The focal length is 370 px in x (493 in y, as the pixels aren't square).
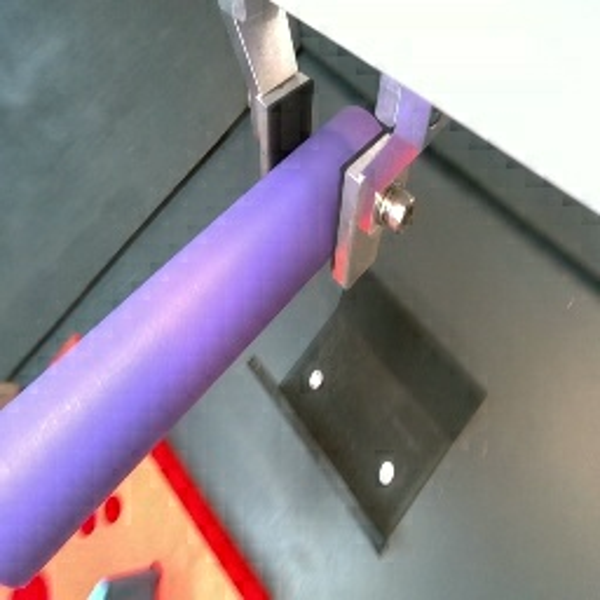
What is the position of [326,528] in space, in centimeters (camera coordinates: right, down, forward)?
(2.6, 12.8, 27.6)

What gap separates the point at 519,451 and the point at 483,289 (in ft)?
0.320

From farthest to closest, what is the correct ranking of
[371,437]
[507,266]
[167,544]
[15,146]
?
[15,146]
[507,266]
[371,437]
[167,544]

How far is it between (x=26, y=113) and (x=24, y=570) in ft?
1.152

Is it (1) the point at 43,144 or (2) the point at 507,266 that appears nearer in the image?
(2) the point at 507,266

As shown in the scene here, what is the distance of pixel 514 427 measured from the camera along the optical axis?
0.268m

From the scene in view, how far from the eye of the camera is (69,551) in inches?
10.31

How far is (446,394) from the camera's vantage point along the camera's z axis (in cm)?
26.3

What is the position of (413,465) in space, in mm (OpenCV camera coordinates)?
(89, 90, 269)

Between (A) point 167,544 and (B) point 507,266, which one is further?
(B) point 507,266

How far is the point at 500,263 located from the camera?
1.005ft

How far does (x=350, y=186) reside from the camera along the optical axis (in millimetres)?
123

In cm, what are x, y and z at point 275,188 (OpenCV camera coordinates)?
(-0.6, -3.2, 13.6)

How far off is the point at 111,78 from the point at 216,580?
35.1cm

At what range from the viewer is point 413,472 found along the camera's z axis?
0.267 meters

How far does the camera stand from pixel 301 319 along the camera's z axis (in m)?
0.331

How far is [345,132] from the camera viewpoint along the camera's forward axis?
150 mm

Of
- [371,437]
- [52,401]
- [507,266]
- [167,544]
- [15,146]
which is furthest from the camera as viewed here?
[15,146]

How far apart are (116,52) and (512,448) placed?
0.435 m

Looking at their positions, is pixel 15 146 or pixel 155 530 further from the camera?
pixel 15 146

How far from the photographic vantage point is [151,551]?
24.9 cm

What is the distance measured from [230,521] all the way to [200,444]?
5.6cm

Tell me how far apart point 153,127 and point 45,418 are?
1.083ft
